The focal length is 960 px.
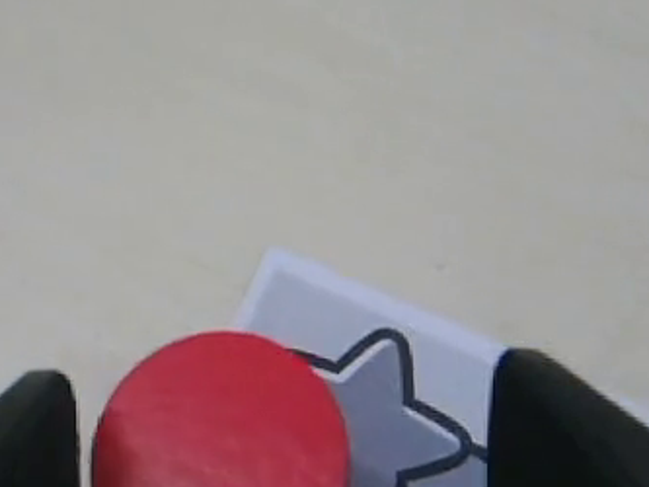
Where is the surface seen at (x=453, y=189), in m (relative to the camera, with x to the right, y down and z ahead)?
(0.027, -0.011, 0.204)

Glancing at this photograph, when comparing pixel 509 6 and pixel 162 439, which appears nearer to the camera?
pixel 162 439

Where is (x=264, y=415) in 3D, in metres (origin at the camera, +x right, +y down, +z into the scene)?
(-0.008, 0.023, 0.129)

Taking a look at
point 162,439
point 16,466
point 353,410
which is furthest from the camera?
point 353,410

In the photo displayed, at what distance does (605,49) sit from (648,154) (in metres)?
0.027

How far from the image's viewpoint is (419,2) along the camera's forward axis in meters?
0.224

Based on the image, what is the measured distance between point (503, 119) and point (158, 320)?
8.6 centimetres

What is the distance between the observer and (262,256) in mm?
198

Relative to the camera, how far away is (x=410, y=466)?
0.592ft

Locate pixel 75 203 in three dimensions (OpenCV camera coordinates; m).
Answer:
(-0.054, -0.009, 0.204)

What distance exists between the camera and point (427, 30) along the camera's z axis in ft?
0.725

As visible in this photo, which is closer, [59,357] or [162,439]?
[162,439]

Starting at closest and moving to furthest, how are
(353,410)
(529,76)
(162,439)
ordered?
(162,439) < (353,410) < (529,76)

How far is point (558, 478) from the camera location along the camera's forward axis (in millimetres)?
100

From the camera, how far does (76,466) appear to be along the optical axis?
11.8 cm

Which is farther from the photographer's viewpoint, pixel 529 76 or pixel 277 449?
pixel 529 76

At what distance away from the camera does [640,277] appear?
0.195 meters

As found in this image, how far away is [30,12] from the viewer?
8.88 inches

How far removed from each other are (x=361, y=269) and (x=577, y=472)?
10.5 centimetres

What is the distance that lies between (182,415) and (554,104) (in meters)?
0.121

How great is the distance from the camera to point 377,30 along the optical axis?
0.221m

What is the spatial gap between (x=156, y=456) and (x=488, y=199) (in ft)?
0.335
